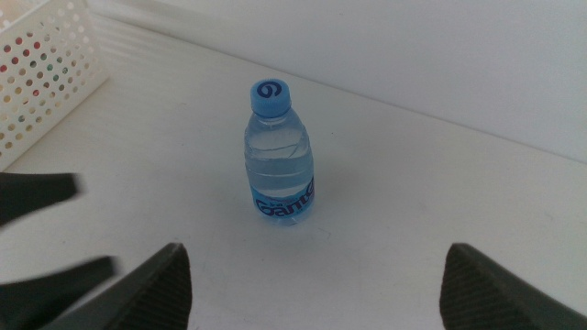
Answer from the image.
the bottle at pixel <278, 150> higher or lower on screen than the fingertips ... higher
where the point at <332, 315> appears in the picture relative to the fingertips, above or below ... below
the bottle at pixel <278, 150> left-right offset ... left by 0.021 m
